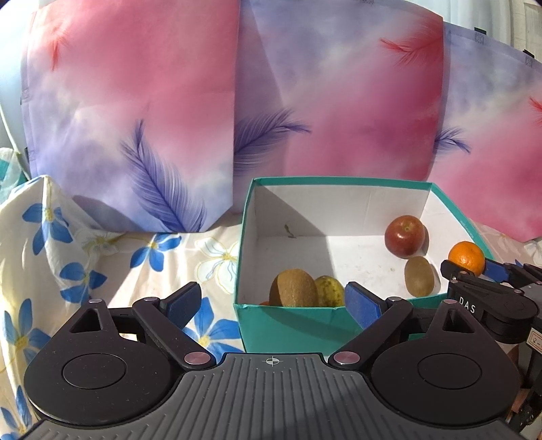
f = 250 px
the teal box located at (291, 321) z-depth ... 20 centimetres
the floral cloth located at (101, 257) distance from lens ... 37 centimetres
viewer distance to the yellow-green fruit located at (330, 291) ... 26 centimetres
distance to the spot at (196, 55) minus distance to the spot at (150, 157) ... -7 centimetres
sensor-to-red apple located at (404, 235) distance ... 35 centimetres
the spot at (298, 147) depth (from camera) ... 42 centimetres
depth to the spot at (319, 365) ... 6 centimetres
